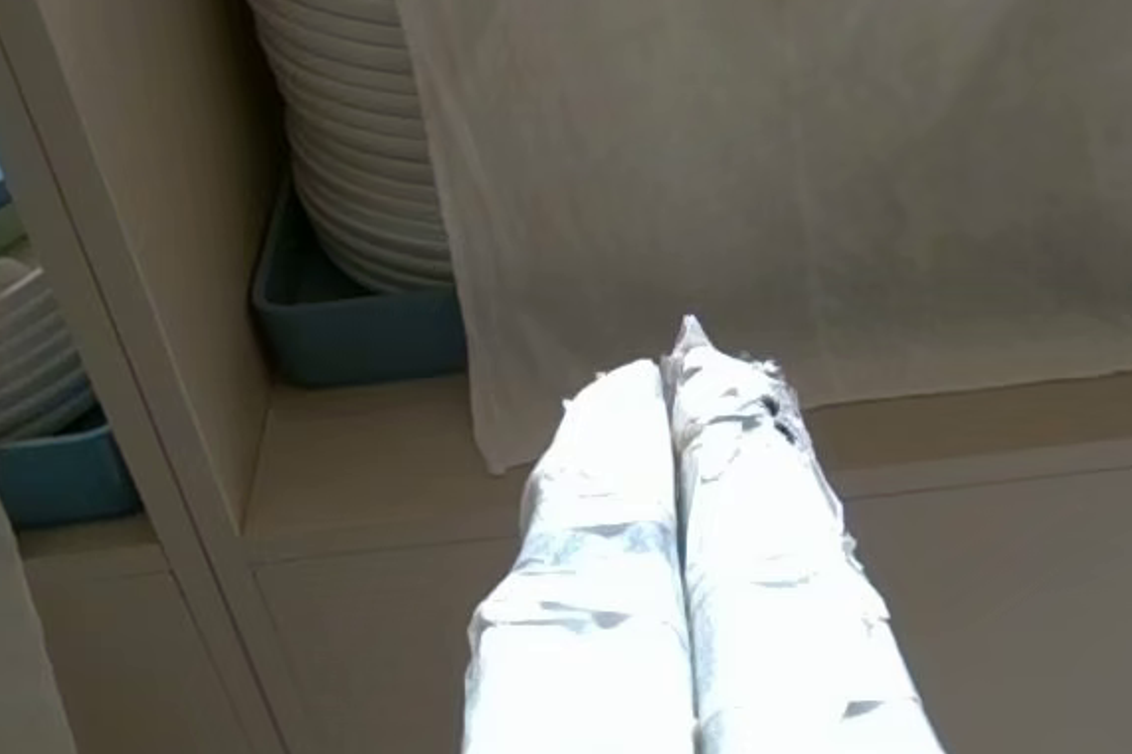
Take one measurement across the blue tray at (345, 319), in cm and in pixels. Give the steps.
Physical size: about 8.4 cm
Opposite edges: (258, 261), (429, 375)
Apparent size = sqrt((429 - 258)^2 + (375 - 261)^2) = 206 px
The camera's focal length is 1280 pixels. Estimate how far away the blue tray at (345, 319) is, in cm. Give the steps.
Depth = focal length * physical size / apparent size = 1280 * 8.4 / 206 = 52.2 cm
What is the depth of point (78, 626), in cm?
50.0
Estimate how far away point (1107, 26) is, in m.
0.448
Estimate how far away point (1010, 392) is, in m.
0.484
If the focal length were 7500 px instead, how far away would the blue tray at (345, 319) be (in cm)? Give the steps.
Depth = focal length * physical size / apparent size = 7500 * 8.4 / 206 = 305.8 cm
